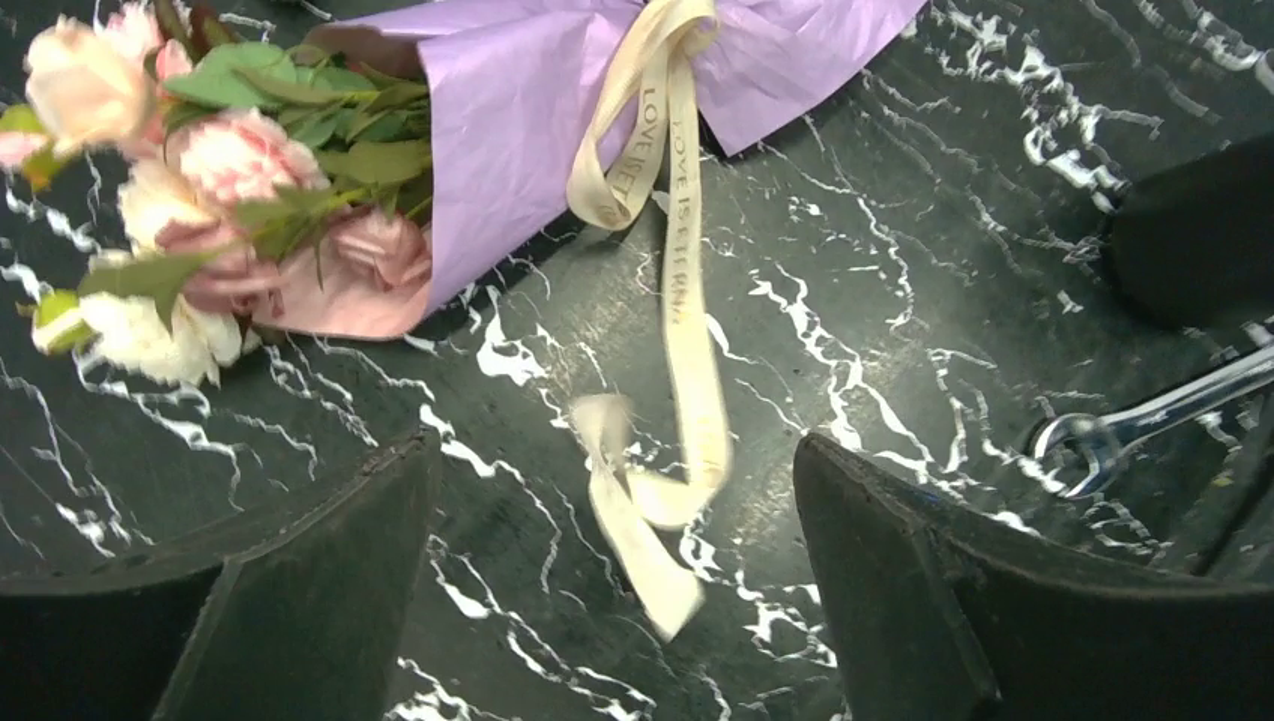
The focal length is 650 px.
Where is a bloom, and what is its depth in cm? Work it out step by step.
Position in the image: (241, 158)
Endpoints: (239, 110), (258, 198)
Size in the image = sqrt((258 - 239)^2 + (198 - 110)^2) = 90 px
Real size ≈ 3.6 cm
Distance from the camera = focal length * real size / size in the image = 650 * 3.6 / 90 = 26.0 cm
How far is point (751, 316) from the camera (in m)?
0.368
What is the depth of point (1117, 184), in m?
0.394
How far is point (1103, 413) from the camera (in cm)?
37.7
